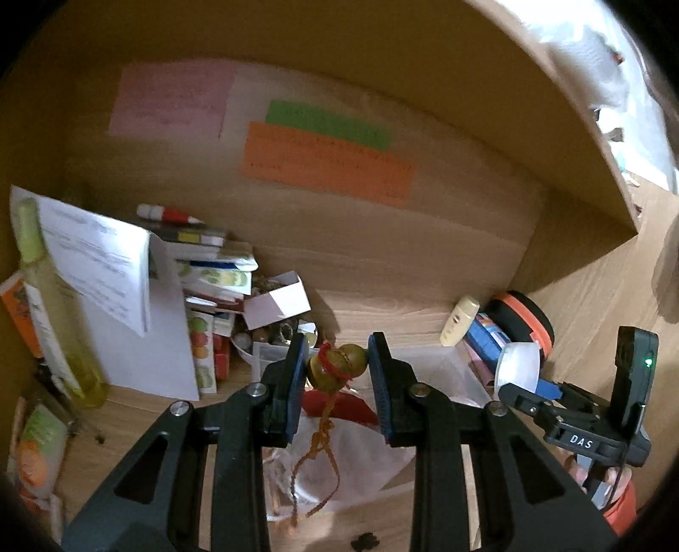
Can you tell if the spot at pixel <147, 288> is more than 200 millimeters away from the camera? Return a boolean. false
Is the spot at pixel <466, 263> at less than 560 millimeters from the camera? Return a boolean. true
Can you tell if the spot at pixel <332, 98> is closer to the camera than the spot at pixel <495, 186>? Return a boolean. true
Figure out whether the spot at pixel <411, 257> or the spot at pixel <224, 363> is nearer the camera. The spot at pixel <224, 363>, by the look of it.
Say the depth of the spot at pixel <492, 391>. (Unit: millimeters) About 354 millimeters.
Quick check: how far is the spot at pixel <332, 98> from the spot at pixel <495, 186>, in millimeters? roughly 283 millimeters
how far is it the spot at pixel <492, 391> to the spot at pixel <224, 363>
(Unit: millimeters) Straight line: 409 millimeters.
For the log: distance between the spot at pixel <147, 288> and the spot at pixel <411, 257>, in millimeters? Around 337 millimeters, point to point.
